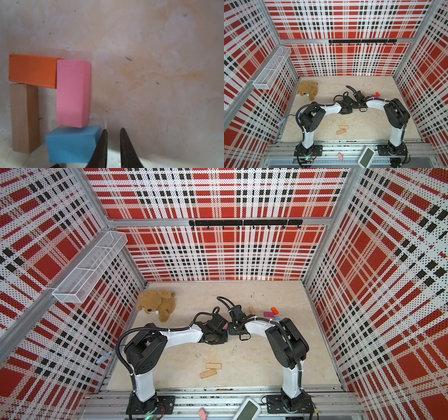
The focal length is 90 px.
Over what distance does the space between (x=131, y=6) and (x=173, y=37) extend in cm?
4.8

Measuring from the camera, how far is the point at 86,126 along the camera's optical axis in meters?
0.106

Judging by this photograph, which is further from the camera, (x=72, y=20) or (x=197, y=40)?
(x=72, y=20)

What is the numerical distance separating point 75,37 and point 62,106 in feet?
0.227

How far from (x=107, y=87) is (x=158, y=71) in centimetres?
5.1

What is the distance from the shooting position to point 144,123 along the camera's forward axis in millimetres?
94

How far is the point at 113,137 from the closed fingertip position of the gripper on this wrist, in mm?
6

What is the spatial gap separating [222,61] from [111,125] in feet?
0.367

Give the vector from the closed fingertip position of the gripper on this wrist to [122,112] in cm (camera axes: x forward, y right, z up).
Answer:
(0.1, 1.0, 2.2)

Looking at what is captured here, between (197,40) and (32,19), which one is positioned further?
(32,19)

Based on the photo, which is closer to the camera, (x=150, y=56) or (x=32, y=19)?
(x=150, y=56)

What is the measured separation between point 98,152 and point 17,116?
0.106 meters

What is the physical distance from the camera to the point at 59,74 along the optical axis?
0.300 feet

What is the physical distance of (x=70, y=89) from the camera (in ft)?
0.296

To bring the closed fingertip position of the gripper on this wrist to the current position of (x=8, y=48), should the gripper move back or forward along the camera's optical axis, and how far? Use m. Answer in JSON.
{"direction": "forward", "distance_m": 0.023}

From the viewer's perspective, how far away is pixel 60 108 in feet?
0.309

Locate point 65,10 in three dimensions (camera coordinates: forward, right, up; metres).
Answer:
(0.101, -0.050, 0.074)

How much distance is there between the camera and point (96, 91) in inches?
3.98

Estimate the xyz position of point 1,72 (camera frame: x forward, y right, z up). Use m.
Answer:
(0.125, -0.147, 0.015)

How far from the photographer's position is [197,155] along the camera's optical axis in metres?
0.087

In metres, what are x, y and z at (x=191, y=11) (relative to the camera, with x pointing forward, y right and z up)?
(0.080, 0.068, 0.057)

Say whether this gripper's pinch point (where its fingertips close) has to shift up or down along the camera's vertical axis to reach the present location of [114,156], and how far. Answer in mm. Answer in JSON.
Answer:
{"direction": "down", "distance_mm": 23}

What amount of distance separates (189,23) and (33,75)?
156mm

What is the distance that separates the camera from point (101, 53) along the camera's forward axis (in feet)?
0.318

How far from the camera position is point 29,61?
0.097 meters
